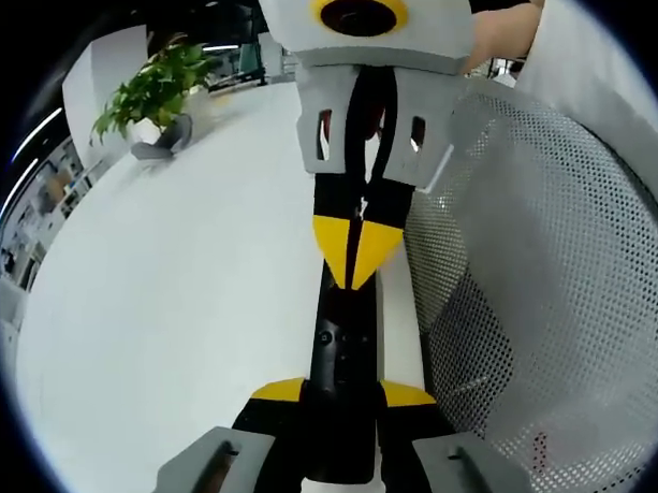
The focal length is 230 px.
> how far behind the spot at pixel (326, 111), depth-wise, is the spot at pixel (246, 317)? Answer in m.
0.05 m.
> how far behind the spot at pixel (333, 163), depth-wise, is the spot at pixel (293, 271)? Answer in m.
0.07 m.
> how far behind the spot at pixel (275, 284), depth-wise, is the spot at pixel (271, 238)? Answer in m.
0.03 m.
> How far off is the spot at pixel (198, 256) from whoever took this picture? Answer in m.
0.19 m.
